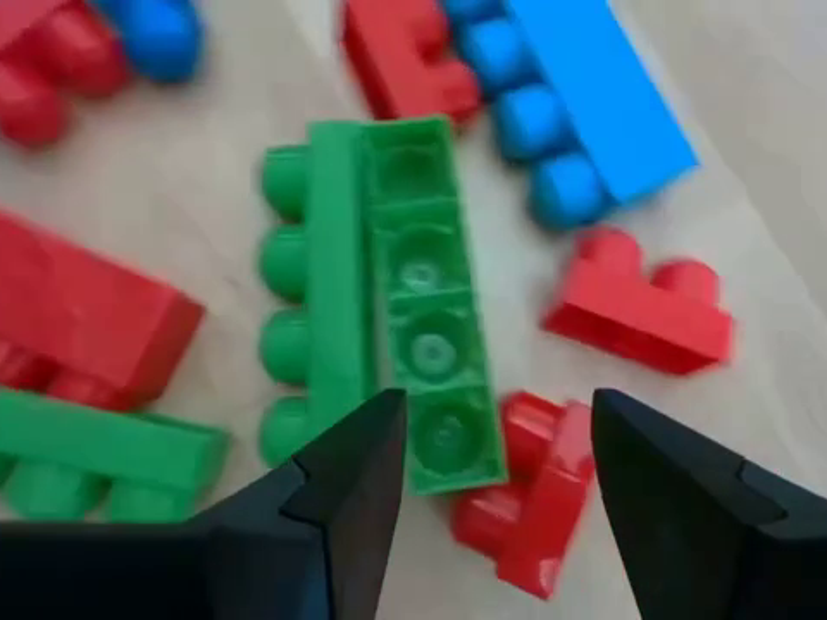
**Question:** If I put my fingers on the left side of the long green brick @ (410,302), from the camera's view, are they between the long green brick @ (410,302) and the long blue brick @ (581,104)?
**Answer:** no

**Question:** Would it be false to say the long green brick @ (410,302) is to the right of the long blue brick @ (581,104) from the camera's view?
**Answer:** yes

